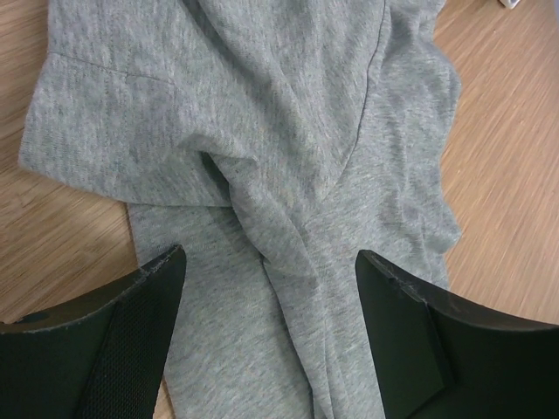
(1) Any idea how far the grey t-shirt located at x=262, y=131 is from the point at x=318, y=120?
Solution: 0.039 m
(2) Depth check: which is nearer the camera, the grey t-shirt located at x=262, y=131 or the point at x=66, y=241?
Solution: The point at x=66, y=241
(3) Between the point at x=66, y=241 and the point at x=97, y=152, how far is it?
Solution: 0.035 m
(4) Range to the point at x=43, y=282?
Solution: 0.122 m
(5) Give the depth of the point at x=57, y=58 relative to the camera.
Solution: 0.116 m
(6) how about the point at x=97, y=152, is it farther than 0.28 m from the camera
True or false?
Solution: False
